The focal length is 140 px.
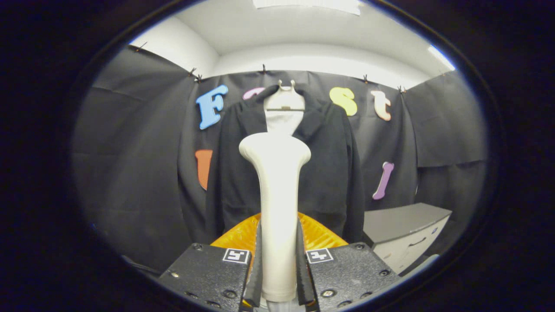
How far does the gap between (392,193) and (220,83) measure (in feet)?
5.247

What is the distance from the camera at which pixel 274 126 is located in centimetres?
38.6

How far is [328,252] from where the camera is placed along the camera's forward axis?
0.061m

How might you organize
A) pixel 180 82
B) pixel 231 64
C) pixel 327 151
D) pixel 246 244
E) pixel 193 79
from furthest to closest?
1. pixel 231 64
2. pixel 193 79
3. pixel 180 82
4. pixel 327 151
5. pixel 246 244

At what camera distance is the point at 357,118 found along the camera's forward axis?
0.791 metres

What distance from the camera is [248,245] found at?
7.8 cm

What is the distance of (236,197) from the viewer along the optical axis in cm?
34.4

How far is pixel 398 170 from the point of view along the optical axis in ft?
2.524

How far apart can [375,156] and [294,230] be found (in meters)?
0.912

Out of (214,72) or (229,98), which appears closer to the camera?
(229,98)

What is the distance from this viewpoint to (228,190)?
351mm

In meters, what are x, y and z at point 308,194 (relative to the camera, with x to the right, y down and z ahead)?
(0.067, 0.105, 0.337)

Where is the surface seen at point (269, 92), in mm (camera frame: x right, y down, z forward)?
(-38, -246, 410)

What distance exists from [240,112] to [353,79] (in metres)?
0.966

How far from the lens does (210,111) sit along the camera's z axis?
78.6 cm

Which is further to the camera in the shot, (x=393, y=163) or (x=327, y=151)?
(x=393, y=163)

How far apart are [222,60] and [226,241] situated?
2.075 metres

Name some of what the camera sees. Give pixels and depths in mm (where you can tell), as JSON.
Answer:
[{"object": "hanger", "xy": [285, 102]}, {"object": "garment steamer", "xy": [275, 190], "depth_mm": 124}, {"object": "grey cabinet", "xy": [403, 229]}, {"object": "dark jacket", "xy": [324, 173], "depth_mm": 349}]
